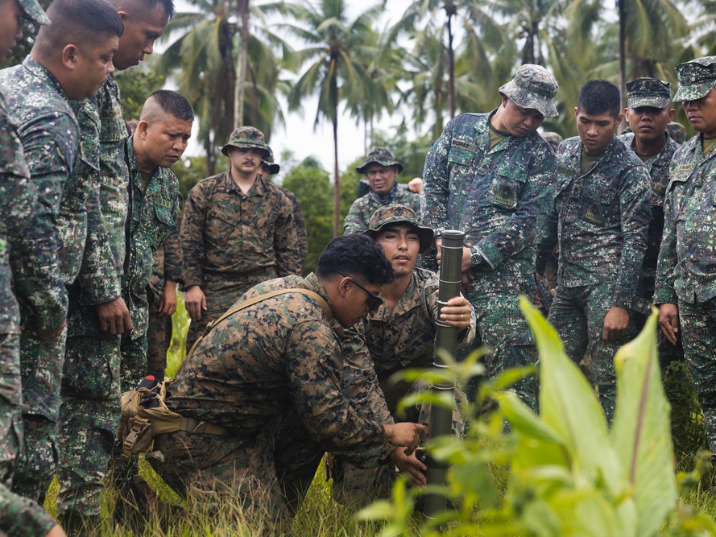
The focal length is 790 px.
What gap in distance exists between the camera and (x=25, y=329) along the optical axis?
2.97 metres

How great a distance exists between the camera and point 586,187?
17.8ft

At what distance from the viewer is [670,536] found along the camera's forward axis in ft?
4.86

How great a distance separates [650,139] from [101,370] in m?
4.08

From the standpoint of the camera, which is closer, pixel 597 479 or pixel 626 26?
pixel 597 479

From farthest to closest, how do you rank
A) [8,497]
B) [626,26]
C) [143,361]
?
[626,26] → [143,361] → [8,497]

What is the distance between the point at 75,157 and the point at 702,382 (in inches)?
140

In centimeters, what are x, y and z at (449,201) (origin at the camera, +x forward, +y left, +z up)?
(524, -61, 44)

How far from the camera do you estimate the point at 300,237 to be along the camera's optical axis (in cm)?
867

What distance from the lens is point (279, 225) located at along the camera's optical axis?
277 inches

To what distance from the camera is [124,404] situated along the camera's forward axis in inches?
161

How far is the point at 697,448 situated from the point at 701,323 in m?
1.12

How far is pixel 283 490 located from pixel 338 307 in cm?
116

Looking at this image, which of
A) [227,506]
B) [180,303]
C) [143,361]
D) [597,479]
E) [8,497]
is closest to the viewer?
[597,479]

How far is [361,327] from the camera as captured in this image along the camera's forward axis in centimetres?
451

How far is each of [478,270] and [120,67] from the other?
242 cm

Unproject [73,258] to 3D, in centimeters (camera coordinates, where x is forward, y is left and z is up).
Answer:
(315, 112, 4)

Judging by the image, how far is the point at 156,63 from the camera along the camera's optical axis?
3590 centimetres

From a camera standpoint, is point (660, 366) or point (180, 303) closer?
point (660, 366)

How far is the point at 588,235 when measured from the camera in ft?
17.8

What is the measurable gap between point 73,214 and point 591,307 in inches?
136

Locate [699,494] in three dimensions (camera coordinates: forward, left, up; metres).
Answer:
(4.26, -1.84, -1.22)

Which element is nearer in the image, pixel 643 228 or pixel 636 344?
pixel 636 344
